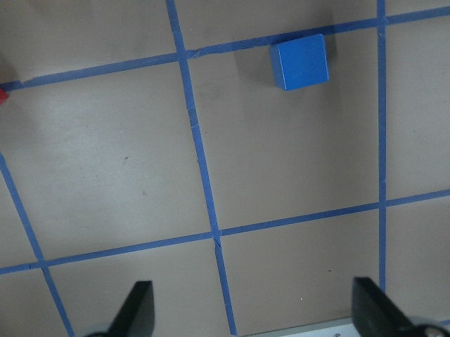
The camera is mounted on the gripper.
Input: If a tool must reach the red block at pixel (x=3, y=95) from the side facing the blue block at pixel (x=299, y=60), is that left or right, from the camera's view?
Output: Right
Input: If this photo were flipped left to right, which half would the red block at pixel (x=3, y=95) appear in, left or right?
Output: Right
